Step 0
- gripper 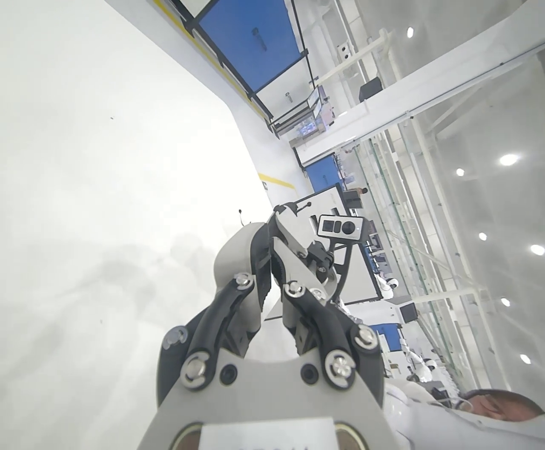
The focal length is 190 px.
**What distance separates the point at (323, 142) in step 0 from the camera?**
2.93 m

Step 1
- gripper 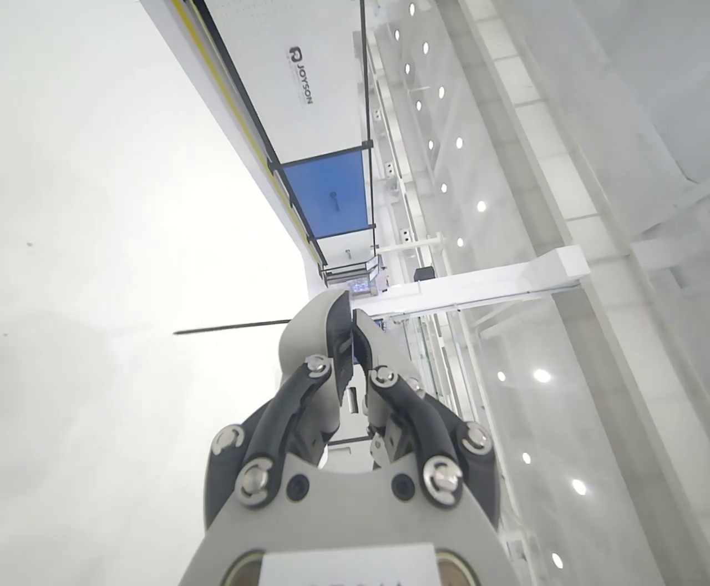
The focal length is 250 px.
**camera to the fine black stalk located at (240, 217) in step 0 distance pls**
0.43 m

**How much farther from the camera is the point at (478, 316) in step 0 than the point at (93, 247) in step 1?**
3.47 m

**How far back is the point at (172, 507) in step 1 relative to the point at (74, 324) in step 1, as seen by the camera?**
0.05 m

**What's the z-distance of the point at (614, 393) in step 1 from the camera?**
2.54 m

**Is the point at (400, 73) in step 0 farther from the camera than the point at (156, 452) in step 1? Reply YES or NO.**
YES

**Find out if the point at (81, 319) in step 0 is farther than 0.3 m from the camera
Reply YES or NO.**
NO

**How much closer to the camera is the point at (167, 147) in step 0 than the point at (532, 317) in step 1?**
3.01 m

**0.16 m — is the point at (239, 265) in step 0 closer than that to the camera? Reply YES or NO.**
YES

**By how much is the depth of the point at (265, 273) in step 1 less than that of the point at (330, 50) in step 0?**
2.87 m

